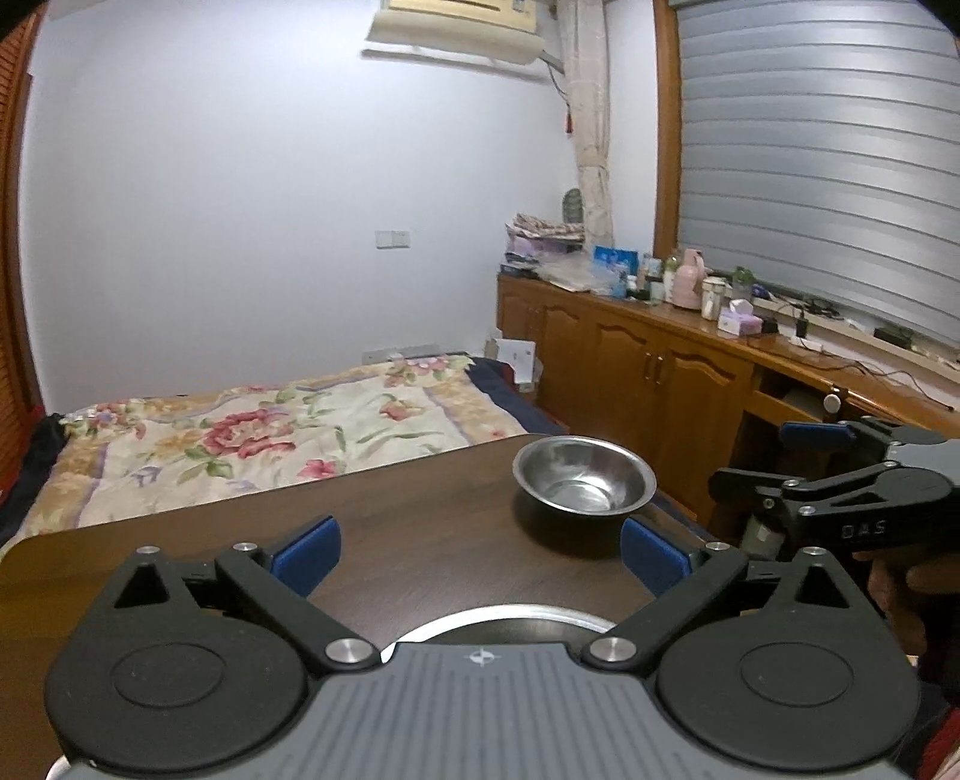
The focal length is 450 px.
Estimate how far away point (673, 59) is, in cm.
145.1
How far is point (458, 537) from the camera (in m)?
0.38
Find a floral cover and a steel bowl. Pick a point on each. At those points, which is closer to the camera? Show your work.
Floral cover: at (131, 459), depth ~ 89.2 cm
Steel bowl: at (585, 477), depth ~ 45.6 cm
Comparison: 45.6 < 89.2
Closer to the camera: steel bowl
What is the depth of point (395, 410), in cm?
126.1
